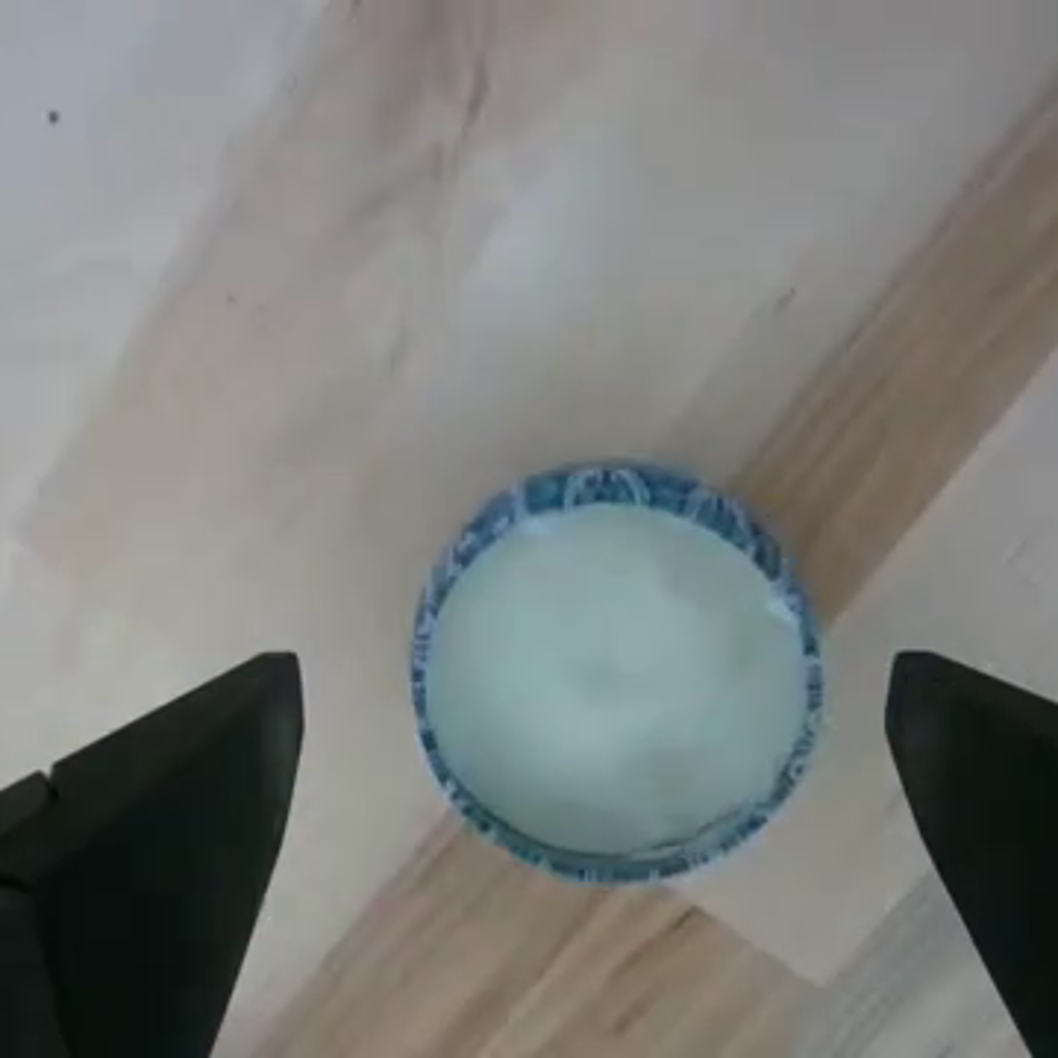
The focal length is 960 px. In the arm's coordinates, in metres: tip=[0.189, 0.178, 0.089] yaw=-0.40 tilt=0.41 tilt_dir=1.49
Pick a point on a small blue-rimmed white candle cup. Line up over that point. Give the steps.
Small blue-rimmed white candle cup: at (615, 674)
Going straight down, the gripper lands at: (617, 675)
Error right in the picture ≈ 0.000 m
Error up in the picture ≈ 0.000 m
Picture right, in the arm's axes = (cos(yaw), sin(yaw)) = (cos(-0.40), sin(-0.40)) = (0.921, -0.389)
Picture up, in the arm's axes = (-sin(yaw), cos(yaw)) = (0.389, 0.921)
Move = error right × picture right + error up × picture up = 0.000 × (0.921, -0.389) + 0.000 × (0.389, 0.921) = (0.000, 0.000) m
Goal = tip + move = (0.189, 0.178) + (0.000, 0.000) = (0.189, 0.178) m
Distance to move = √(0.000² + 0.000²) = 0.000 m
Lined up before moving (within 0.02 m)? 0.000 < 0.02, so yes
